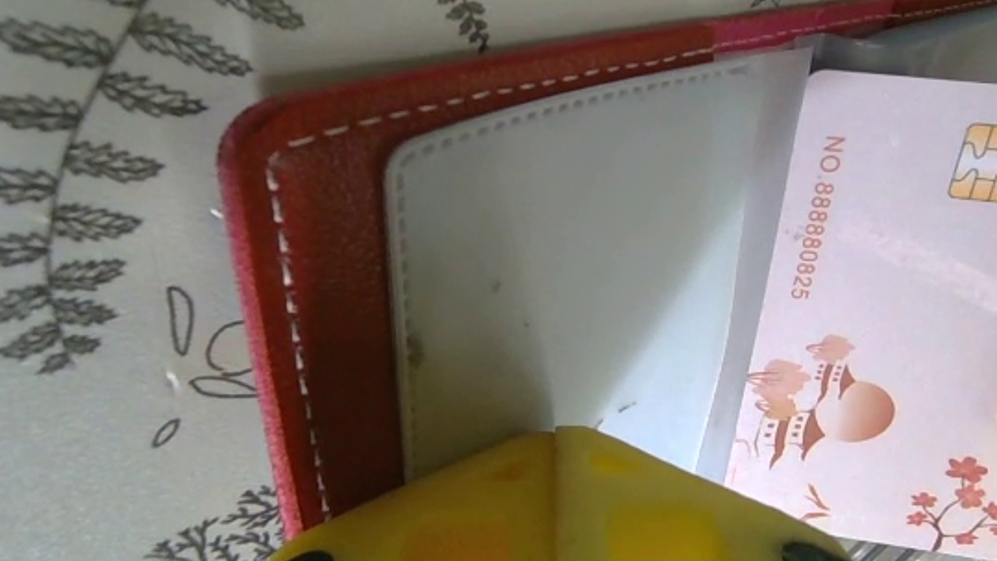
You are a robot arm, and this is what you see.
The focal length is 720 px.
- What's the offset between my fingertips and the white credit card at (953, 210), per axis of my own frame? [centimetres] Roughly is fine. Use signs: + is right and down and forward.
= 6, -3, 2
